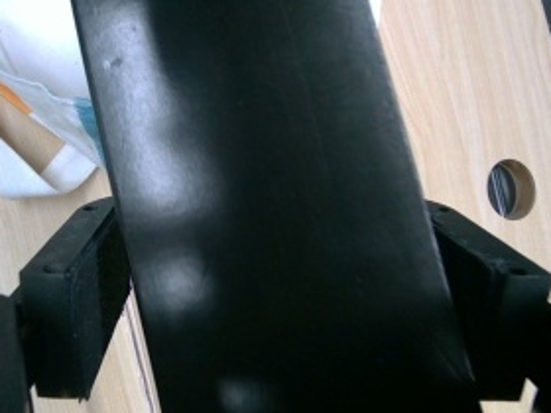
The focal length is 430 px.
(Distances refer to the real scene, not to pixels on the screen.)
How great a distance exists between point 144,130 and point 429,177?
304 millimetres

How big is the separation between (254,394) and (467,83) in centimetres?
35.3

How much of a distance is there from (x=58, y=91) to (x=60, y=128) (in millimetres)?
35

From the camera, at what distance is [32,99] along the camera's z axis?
172 millimetres

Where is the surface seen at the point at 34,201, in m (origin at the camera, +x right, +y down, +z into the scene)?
(-0.143, -0.003, 0.238)

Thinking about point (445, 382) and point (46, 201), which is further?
point (46, 201)

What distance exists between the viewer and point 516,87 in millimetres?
381

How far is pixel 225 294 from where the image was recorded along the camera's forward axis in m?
0.075

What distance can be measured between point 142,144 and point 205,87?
0.015m

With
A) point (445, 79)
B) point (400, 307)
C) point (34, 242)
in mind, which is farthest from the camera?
point (445, 79)

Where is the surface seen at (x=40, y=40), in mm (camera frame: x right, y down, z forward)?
(-127, -91, 216)

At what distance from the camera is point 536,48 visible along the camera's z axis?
392 millimetres

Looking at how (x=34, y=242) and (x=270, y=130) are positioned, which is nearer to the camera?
(x=270, y=130)

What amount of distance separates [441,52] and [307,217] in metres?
0.332

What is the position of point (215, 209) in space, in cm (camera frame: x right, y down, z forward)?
(-1.1, 0.1, 7.4)

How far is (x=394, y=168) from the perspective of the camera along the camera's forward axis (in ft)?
0.250

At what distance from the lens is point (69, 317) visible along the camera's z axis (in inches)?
2.56

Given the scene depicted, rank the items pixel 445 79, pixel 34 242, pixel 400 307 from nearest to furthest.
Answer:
1. pixel 400 307
2. pixel 34 242
3. pixel 445 79

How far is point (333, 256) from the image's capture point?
0.069 m

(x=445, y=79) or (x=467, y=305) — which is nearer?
(x=467, y=305)

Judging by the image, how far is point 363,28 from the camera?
0.247ft

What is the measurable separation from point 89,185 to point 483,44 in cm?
33.1

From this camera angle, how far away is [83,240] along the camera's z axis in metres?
0.075
